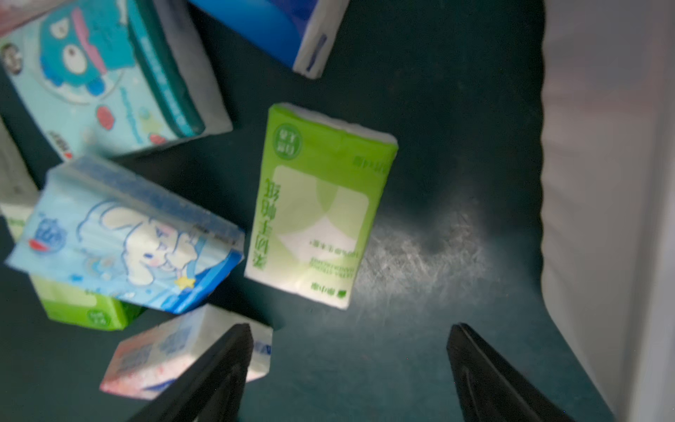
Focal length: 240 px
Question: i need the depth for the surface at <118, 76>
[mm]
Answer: 95 millimetres

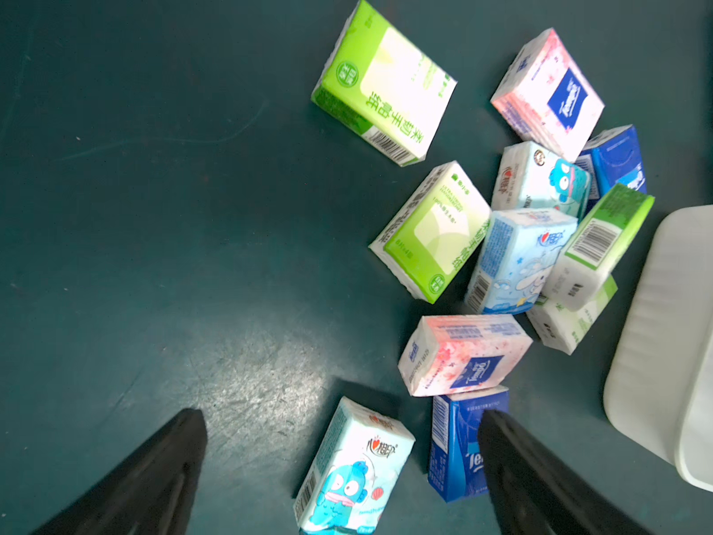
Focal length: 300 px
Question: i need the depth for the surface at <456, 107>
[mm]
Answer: 214 millimetres

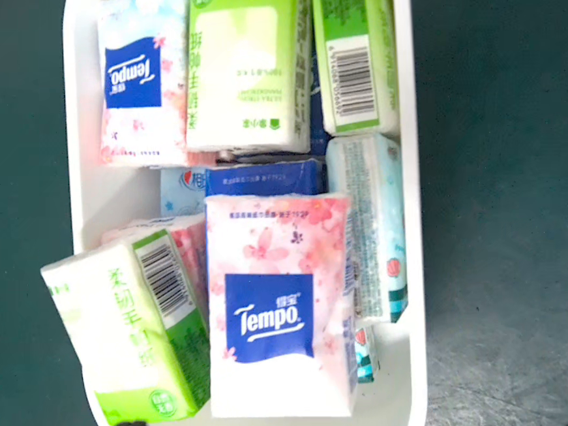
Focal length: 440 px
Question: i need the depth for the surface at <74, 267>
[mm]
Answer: 195 millimetres

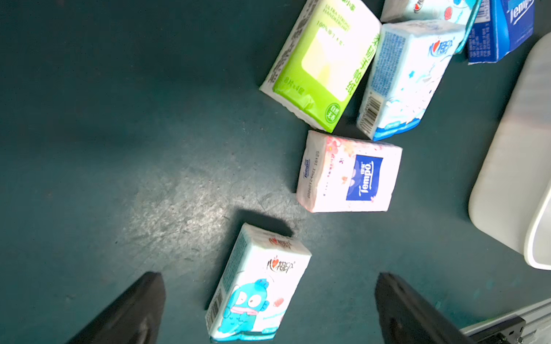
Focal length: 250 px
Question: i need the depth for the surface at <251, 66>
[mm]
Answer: 151 millimetres

